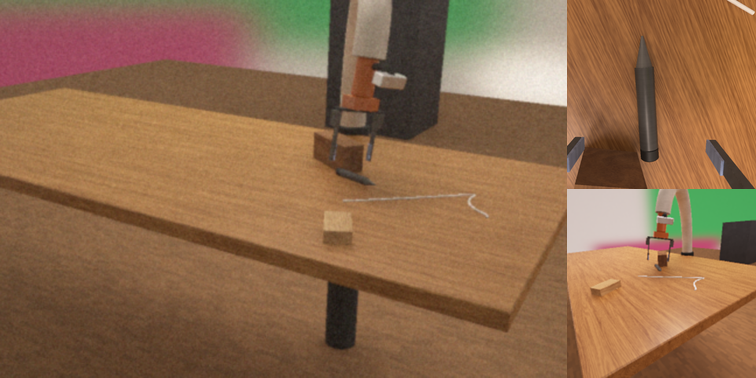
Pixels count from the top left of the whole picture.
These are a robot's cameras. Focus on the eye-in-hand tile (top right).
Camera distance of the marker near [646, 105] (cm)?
18.4 centimeters.
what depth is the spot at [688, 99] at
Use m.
0.209 meters.
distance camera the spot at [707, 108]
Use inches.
8.5 inches.
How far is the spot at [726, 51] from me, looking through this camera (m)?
0.210 meters.
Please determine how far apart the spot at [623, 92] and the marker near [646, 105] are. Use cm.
2.6 centimeters.
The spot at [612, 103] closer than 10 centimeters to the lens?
No.
